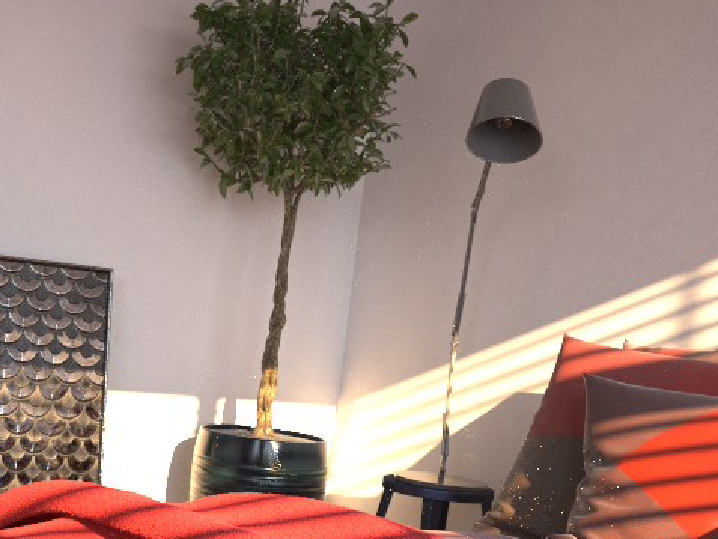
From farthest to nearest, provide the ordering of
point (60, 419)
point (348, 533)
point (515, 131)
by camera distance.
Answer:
point (60, 419) > point (515, 131) > point (348, 533)

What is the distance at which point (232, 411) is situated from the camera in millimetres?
4640

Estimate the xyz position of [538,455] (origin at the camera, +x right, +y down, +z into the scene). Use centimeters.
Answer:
(41, 43, 310)

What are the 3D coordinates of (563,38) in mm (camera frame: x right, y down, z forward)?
(621, -706, 4233)

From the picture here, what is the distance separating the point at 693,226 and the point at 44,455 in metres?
1.99

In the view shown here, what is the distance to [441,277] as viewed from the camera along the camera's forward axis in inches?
179

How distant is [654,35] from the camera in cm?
395

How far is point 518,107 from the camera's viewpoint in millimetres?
3448

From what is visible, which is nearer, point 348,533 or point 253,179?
point 348,533

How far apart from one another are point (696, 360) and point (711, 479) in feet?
1.71

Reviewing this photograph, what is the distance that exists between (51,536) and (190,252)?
2479 millimetres

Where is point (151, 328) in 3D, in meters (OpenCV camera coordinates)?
(-0.70, 0.20, 4.43)

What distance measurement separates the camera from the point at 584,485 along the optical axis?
280 cm

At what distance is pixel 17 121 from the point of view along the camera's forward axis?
411cm

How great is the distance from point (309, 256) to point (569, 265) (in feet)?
3.54

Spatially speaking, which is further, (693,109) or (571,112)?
(571,112)

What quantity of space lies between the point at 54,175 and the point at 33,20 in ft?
1.59

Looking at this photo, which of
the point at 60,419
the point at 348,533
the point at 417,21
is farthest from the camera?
the point at 417,21

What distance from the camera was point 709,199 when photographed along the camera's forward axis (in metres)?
3.73

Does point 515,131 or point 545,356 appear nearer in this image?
point 515,131

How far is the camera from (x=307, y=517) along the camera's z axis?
87.6 inches

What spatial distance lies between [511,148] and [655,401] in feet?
3.13

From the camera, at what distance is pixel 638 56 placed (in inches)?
157
